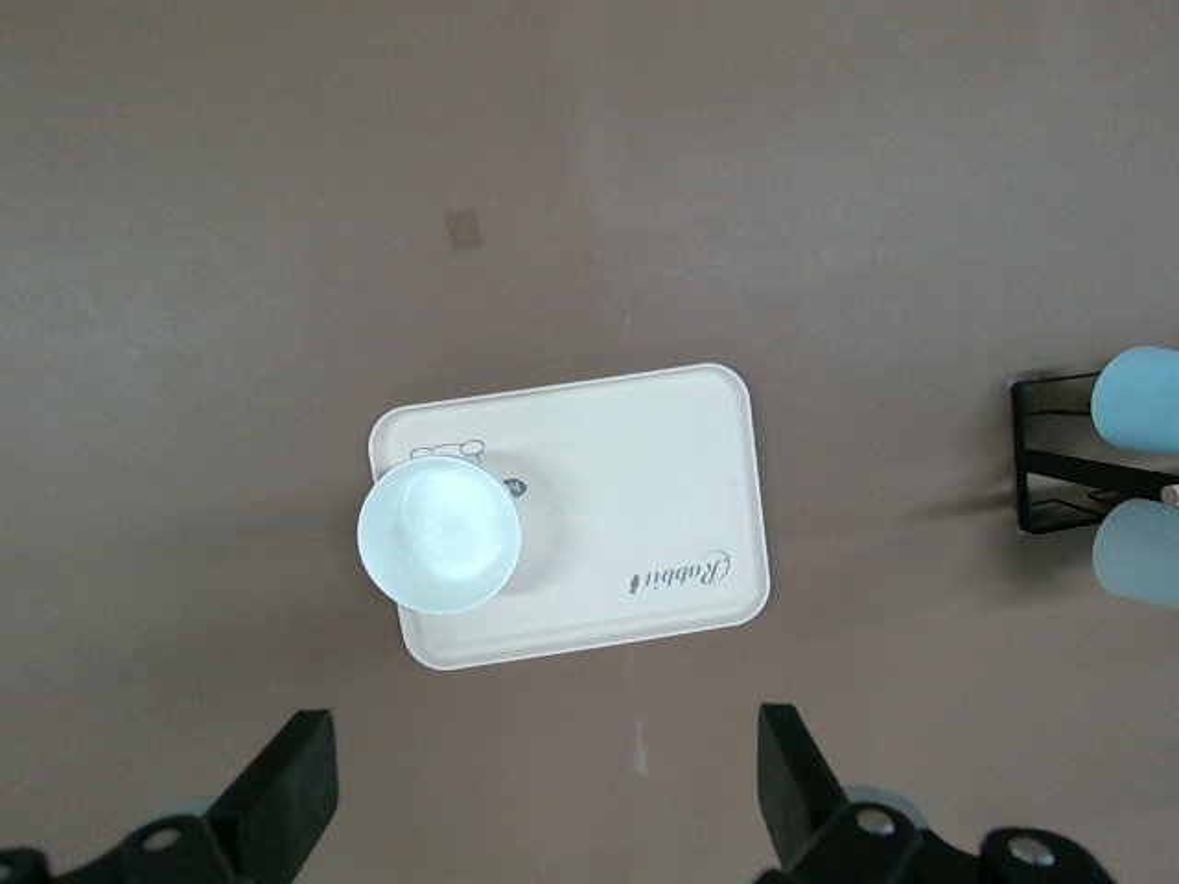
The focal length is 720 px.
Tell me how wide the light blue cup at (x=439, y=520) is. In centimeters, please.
11.9 cm
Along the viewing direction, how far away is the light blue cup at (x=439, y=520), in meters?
0.566 m
